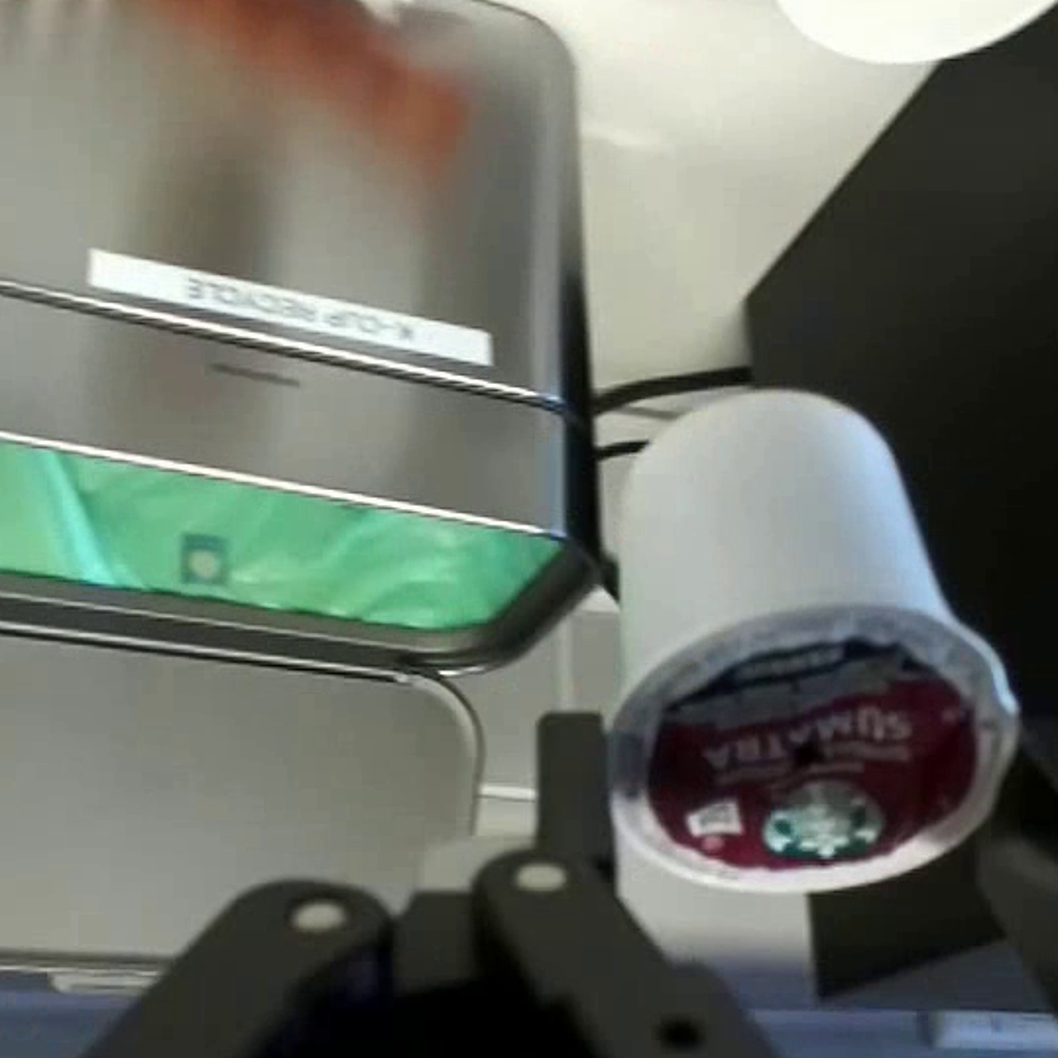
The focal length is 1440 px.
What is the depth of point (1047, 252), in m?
0.463
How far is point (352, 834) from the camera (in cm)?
52.0
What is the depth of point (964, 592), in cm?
48.0
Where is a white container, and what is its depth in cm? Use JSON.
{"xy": [821, 708], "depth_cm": 15.7}
